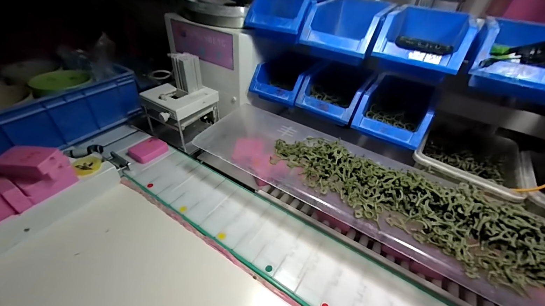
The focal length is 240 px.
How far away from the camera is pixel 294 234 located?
0.415 m

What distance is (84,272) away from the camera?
0.389 metres

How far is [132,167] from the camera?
19.79 inches

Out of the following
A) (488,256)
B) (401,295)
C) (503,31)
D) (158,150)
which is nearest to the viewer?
(488,256)

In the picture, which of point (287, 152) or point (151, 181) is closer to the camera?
point (287, 152)

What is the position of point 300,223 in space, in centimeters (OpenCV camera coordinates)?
(5.1, 12.8, 43.2)

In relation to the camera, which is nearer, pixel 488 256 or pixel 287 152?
pixel 488 256

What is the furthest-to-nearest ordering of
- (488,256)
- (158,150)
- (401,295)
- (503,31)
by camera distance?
(158,150) → (503,31) → (401,295) → (488,256)

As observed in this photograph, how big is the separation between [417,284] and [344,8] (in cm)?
54.3

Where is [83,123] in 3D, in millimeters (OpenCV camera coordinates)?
(-459, -72, 583)

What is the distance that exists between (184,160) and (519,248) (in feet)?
1.852

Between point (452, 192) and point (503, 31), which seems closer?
point (452, 192)

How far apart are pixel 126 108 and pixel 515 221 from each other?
810 millimetres

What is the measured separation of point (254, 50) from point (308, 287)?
0.481 m

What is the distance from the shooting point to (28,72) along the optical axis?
62.3cm

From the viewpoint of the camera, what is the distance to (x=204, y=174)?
0.511 meters

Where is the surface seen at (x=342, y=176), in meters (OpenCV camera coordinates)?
(0.109, 0.036, 0.375)

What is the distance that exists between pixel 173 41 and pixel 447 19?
2.000 ft

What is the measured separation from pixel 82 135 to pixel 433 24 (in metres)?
0.811

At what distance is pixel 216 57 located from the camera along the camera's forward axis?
1.841ft

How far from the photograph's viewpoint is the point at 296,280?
14.06 inches

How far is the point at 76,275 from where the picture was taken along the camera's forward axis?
38.2 cm

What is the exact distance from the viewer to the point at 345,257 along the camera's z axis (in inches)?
15.22
